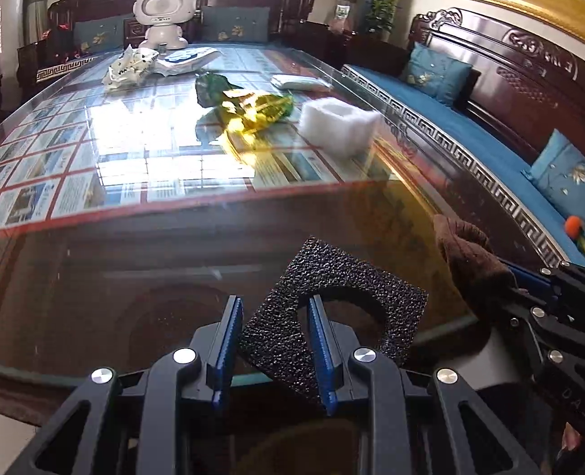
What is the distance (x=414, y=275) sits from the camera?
0.222 m

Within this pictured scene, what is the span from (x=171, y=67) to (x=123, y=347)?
602mm

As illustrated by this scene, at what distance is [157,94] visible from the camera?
426mm

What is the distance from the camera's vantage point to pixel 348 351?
0.084m

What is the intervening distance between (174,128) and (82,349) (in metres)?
0.302

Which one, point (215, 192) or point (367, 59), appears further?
point (367, 59)

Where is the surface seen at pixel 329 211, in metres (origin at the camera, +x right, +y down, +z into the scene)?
(0.035, -0.024, 0.260)

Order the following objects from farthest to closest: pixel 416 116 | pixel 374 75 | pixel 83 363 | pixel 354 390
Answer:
pixel 374 75 → pixel 416 116 → pixel 83 363 → pixel 354 390

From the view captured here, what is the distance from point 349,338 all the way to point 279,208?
0.567 ft

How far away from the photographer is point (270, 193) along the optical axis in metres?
0.262

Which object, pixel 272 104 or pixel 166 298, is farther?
pixel 272 104

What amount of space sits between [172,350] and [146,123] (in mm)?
326

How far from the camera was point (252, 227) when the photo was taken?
22.6cm

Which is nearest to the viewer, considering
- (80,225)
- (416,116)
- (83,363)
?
(83,363)

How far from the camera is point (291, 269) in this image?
0.124 meters

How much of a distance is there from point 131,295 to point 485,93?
174.8 centimetres

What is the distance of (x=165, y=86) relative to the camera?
1.533ft

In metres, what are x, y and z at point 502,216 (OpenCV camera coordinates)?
(0.330, -0.031, 0.342)

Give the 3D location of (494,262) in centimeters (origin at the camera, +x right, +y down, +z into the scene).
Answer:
(10.2, 1.3, 11.3)

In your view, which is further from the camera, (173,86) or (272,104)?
(173,86)

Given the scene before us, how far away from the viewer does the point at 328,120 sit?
32.0 cm

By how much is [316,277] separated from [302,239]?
0.106 meters

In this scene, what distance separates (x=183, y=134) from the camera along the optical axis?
0.322 metres
